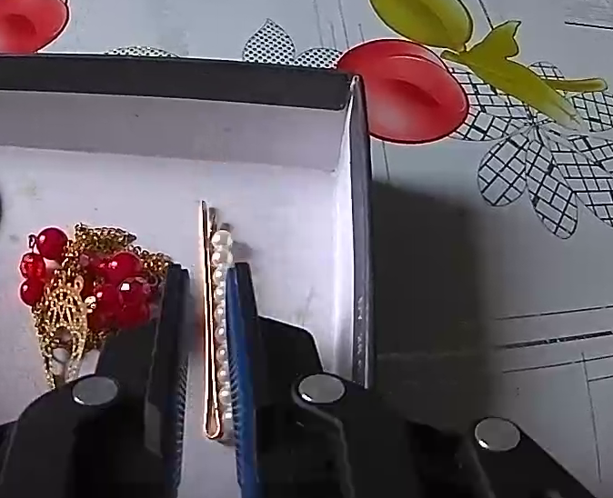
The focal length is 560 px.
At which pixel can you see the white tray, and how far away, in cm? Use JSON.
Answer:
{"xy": [26, 106], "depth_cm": 15.3}

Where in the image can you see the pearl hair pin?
[218, 326]

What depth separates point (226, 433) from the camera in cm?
13.2

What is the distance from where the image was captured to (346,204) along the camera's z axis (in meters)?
0.15

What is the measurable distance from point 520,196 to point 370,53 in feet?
0.27

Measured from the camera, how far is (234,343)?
0.10 meters

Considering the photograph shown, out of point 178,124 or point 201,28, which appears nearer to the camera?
point 178,124

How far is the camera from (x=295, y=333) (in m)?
0.10

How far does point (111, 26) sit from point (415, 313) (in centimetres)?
16.3

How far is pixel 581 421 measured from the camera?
14.5 centimetres

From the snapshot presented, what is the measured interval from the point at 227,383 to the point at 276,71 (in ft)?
0.27

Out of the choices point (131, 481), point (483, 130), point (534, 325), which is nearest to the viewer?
point (131, 481)

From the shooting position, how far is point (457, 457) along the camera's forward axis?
0.255 ft

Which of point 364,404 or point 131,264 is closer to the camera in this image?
point 364,404

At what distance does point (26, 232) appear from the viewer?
0.15m

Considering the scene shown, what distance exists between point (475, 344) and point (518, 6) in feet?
0.56

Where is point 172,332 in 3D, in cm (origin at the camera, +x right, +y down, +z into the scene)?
(-2.3, 1.5, 9.8)

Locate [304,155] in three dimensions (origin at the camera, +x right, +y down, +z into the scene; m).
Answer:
(-0.001, -0.028, 0.170)

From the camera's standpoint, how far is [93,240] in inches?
5.77
